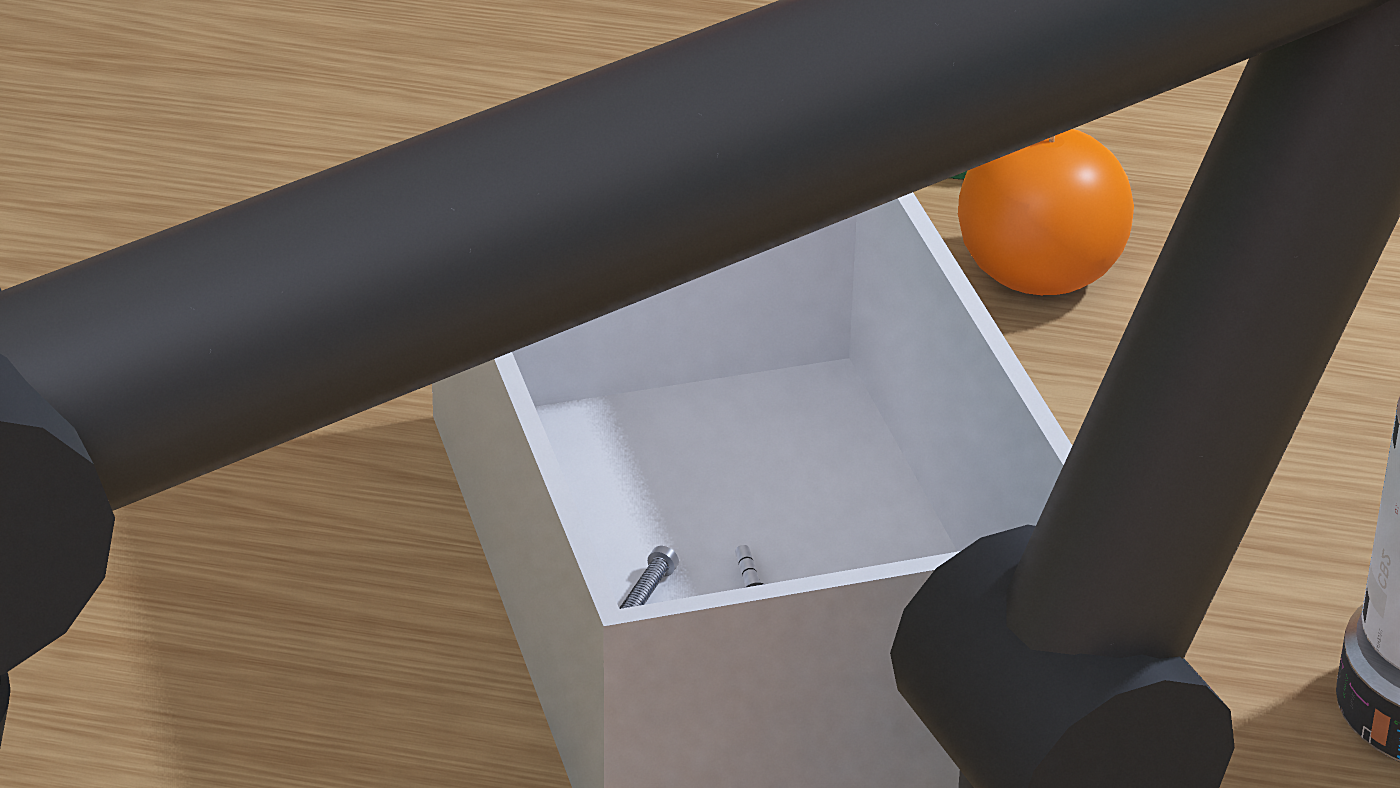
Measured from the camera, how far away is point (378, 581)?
1.388 m

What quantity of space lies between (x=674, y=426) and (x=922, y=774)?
26.3 centimetres

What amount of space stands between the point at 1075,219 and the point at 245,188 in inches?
16.18

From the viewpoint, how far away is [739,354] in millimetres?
1500

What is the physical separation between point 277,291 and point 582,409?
641 millimetres

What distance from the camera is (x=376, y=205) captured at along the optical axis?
33.85 inches

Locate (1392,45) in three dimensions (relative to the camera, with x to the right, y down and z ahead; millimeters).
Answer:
(204, -103, 981)

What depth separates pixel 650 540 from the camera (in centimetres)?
140.8

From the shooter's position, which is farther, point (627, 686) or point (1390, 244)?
point (1390, 244)

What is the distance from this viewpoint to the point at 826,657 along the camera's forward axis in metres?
1.218

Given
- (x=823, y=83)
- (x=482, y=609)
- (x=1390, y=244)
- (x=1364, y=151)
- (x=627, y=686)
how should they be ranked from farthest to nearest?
(x=1390, y=244), (x=482, y=609), (x=627, y=686), (x=1364, y=151), (x=823, y=83)

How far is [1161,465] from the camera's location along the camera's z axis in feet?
3.430

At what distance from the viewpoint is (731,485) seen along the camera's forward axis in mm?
1440

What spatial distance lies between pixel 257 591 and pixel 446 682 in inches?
3.91

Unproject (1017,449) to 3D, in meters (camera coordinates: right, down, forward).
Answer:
(0.125, 0.022, 1.310)

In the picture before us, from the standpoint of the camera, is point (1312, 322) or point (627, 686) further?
point (627, 686)

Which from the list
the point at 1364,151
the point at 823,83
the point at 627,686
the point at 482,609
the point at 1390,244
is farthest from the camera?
the point at 1390,244

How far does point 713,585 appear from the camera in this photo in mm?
1384

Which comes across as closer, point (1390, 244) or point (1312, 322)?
point (1312, 322)

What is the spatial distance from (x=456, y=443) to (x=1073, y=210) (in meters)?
0.308

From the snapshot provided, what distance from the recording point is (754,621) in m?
1.198

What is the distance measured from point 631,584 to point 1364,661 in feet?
0.987

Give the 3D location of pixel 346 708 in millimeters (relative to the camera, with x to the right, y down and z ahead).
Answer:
(-140, 125, 1322)
